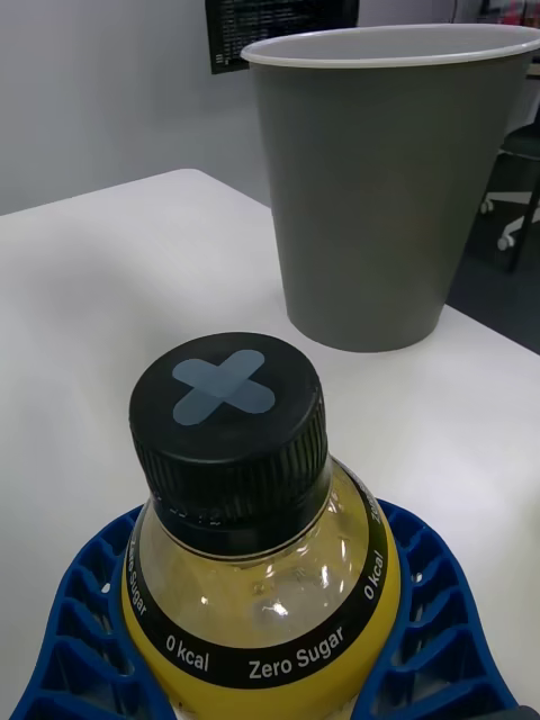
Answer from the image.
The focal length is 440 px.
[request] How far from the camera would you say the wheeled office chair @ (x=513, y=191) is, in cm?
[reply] Close to 230.0 centimetres.
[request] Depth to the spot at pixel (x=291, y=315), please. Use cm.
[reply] Roughly 44.6 centimetres.
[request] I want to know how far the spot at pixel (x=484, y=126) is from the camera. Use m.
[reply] The depth is 0.277 metres.
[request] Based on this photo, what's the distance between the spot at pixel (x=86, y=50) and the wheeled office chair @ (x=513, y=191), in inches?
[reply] 82.2 inches
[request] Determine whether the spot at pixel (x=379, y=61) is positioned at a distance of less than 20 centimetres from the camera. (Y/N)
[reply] N
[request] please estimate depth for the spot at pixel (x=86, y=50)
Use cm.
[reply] 135.2 centimetres.
